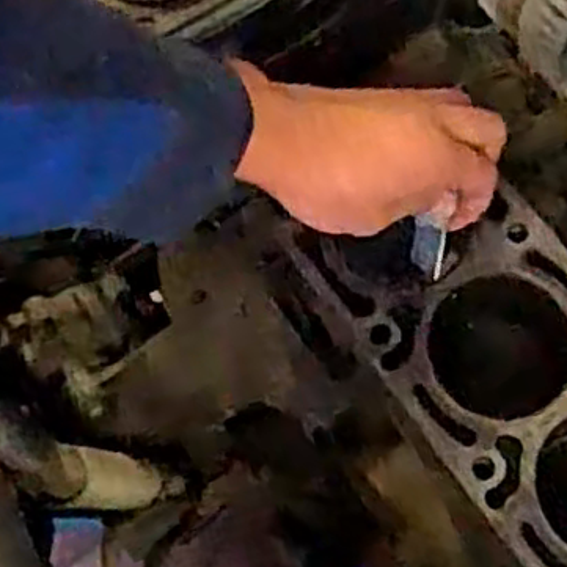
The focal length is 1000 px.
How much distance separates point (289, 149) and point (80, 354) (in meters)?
0.216

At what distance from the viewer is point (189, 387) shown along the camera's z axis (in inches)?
24.76

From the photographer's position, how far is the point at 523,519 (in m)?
0.528

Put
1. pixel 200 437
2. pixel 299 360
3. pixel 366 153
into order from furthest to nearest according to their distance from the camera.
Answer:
pixel 200 437 > pixel 299 360 > pixel 366 153

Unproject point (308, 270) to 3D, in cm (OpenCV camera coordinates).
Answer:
(1.5, -0.8, 59.1)

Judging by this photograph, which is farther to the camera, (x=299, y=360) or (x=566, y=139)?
(x=566, y=139)

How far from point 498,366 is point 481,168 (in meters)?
0.179

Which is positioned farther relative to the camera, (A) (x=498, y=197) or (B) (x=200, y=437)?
(B) (x=200, y=437)

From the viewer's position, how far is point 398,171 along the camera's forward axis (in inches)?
20.05

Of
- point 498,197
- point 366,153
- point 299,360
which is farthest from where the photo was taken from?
point 299,360

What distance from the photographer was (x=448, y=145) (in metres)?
0.519

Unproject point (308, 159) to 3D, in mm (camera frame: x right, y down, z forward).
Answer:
(12, -60, 481)

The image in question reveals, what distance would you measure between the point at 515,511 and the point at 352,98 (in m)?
0.233

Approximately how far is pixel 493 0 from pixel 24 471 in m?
0.412

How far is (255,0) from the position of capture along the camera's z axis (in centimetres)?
65.0

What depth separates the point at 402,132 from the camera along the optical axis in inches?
20.03

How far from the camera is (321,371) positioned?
2.081 feet

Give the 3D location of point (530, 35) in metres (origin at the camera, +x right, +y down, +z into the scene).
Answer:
(0.160, -0.162, 0.634)

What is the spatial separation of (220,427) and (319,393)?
0.089 meters

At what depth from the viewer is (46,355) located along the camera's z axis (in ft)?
2.025

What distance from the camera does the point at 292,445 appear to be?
70.0 centimetres

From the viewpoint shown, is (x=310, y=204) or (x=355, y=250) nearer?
(x=310, y=204)

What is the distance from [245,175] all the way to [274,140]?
0.069ft
